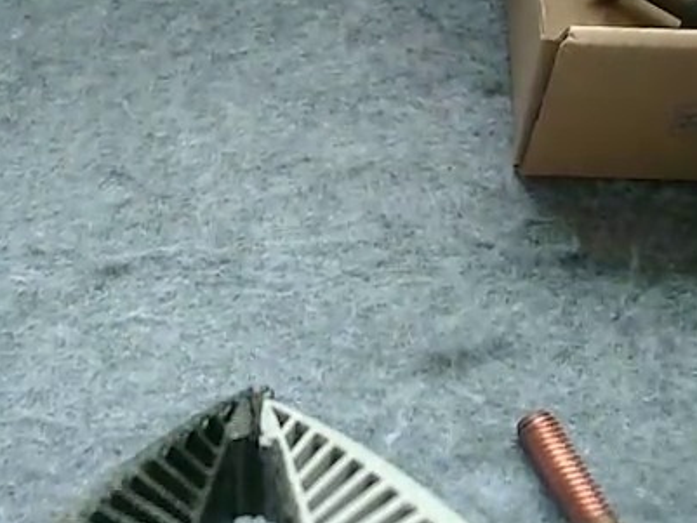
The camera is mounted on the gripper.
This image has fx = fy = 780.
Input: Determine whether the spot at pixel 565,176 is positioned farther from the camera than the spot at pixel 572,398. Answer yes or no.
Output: yes
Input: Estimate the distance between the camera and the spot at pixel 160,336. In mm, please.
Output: I'd estimate 204 mm.
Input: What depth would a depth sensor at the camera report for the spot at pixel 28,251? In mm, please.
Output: 219 mm from the camera.
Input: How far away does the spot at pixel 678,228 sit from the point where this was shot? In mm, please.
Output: Estimated at 217 mm.
